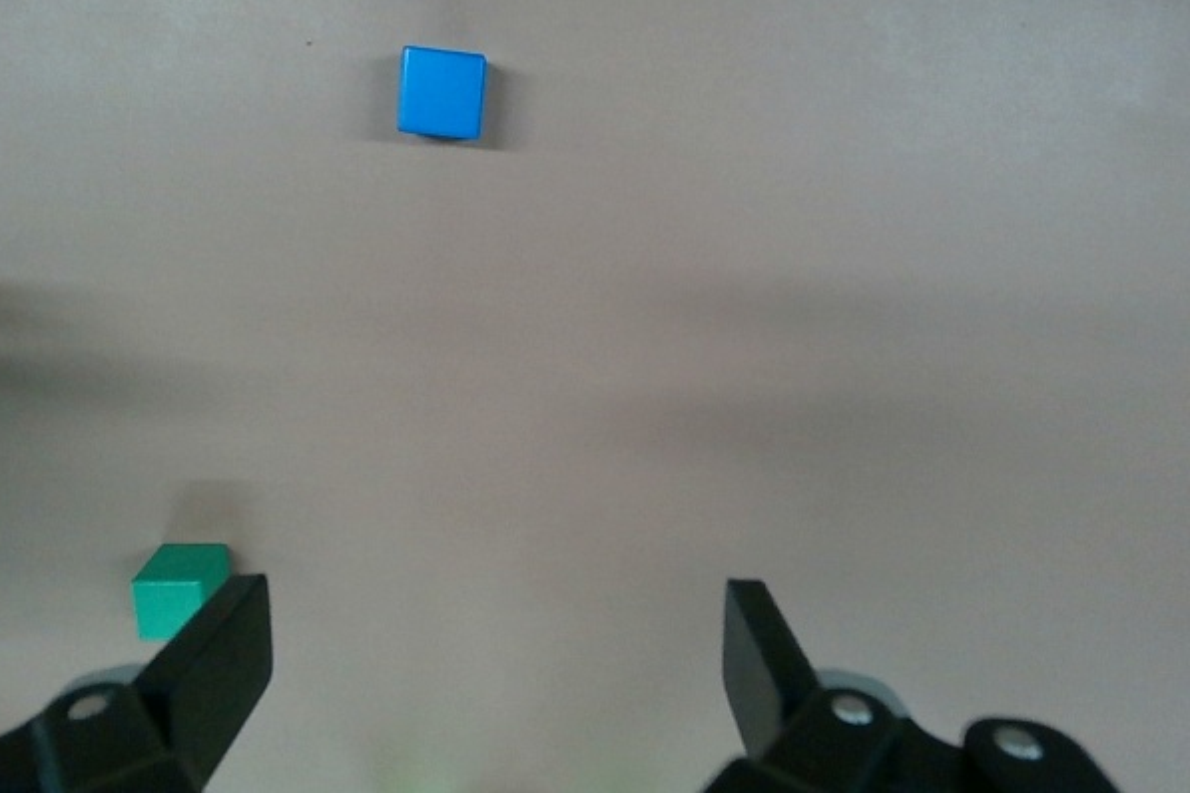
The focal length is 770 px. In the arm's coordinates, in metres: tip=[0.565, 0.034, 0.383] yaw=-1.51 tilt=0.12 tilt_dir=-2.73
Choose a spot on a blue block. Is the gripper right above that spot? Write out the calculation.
Blue block: pixel (443, 80)
Spot straight below the gripper: (512, 278)
Gap right in the picture ≈ -0.038 m
Gap up in the picture ≈ 0.130 m
Picture right, in the arm's axes = (cos(yaw), sin(yaw)) = (cos(-1.51), sin(-1.51)) = (0.061, -0.998)
Picture up, in the arm's axes = (-sin(yaw), cos(yaw)) = (0.998, 0.061)
Move = gap right × picture right + gap up × picture up = -0.038 × (0.061, -0.998) + 0.130 × (0.998, 0.061) = (0.127, 0.046) m
Target = tip + move = (0.565, 0.034) + (0.127, 0.046) = (0.692, 0.080) m
Distance to move = √(0.127² + 0.046²) = 0.135 m
Lined up (within 0.02 m)? 0.135 ≥ 0.02, so no
